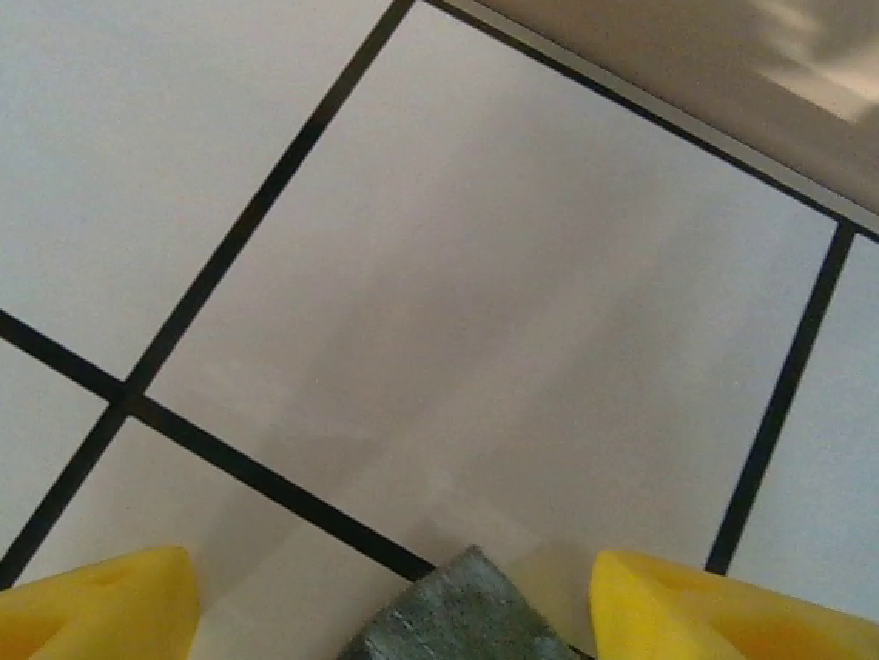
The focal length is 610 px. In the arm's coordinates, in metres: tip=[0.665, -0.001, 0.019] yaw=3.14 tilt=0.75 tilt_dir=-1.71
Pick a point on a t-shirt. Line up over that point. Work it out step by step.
T-shirt: at (463, 654)
Spot straight below the gripper: (388, 577)
Gap right in the image ≈ 0.011 m
Gap up in the image ≈ -0.011 m
Image right, in the arm's axes = (cos(yaw), sin(yaw)) = (cos(3.14), sin(3.14)) = (-1.000, 0.002)
Image up, in the arm's axes = (-sin(yaw), cos(yaw)) = (-0.002, -1.000)
Move = gap right × image right + gap up × image up = 0.011 × (-1.000, 0.002) + (-0.011) × (-0.002, -1.000) = (-0.011, 0.011) m
New position = tip + move = (0.665, -0.001) + (-0.011, 0.011) = (0.654, 0.010) m
Distance to move = √((-0.011)² + 0.011²) = 0.016 m
Lined up already (within 0.02 m)? 0.016 < 0.02, so yes
